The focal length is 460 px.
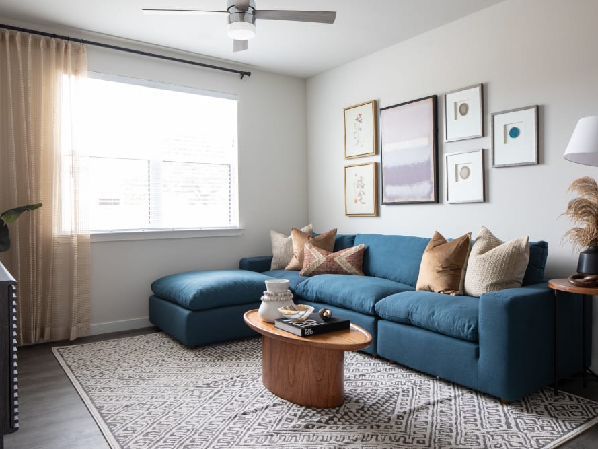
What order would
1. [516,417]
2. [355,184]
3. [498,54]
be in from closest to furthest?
[516,417], [498,54], [355,184]

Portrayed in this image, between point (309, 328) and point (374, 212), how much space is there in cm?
244

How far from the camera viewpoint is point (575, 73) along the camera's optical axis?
3101 millimetres

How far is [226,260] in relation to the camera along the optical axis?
16.0 ft

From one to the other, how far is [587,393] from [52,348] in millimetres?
3743

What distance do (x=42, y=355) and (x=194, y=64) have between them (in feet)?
9.71

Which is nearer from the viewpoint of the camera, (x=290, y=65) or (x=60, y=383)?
(x=60, y=383)

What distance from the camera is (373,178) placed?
183 inches

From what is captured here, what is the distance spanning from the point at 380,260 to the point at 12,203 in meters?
3.04

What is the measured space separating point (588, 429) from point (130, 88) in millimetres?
4257

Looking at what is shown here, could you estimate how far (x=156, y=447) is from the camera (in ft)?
6.83

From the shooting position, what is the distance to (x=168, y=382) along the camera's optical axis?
2.90 meters

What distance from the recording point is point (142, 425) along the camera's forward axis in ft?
7.59

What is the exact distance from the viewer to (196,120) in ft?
15.4

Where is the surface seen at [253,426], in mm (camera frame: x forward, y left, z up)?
(2286, 227, -1001)

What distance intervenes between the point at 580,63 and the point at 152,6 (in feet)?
9.99

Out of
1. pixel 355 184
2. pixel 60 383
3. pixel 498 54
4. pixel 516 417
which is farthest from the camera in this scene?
pixel 355 184

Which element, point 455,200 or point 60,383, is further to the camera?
point 455,200

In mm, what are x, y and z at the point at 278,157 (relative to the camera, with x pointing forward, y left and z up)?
(5266, 239, 768)

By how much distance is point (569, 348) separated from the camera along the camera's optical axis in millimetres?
2850

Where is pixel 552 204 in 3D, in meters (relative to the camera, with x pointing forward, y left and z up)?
(3.24, -1.76, 0.14)

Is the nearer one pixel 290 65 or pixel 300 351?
pixel 300 351

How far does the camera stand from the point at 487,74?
3625 mm
